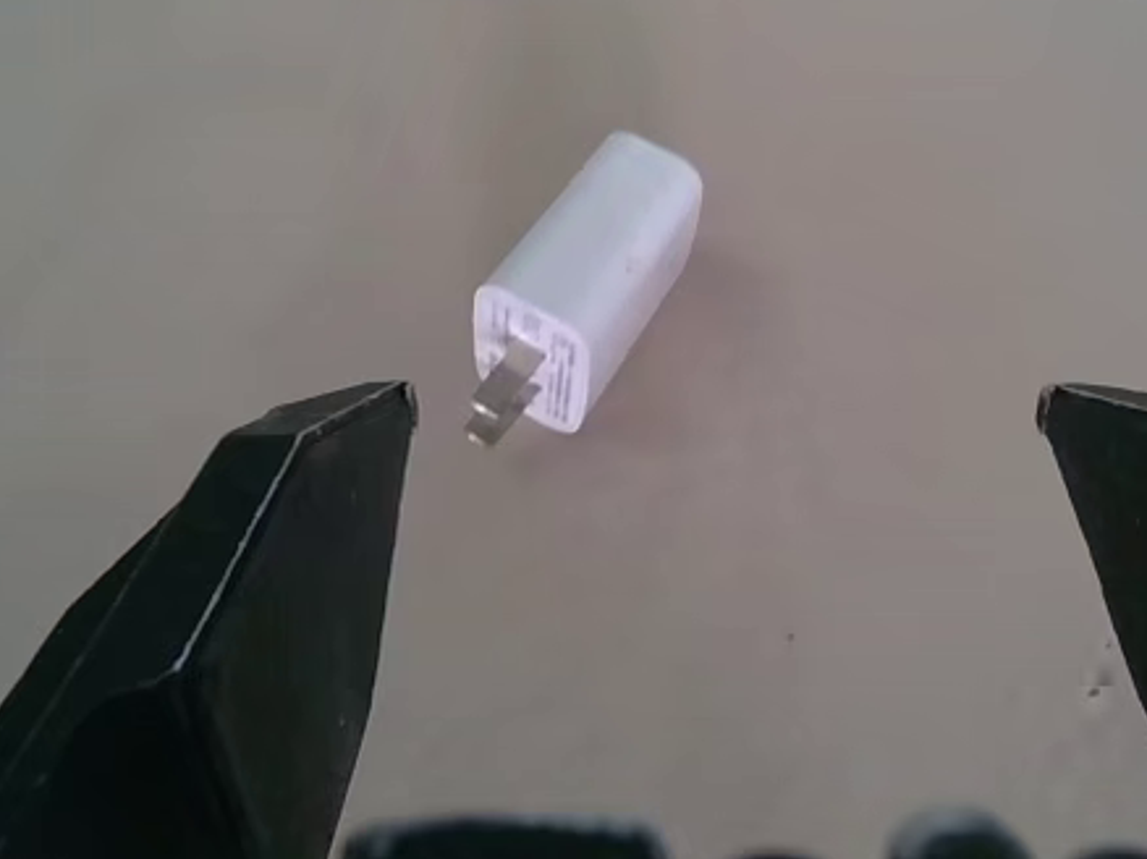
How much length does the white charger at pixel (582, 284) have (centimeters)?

6.9 cm.

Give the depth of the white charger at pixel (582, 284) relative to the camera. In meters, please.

0.190 m.

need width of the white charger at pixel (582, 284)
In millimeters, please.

30 mm.

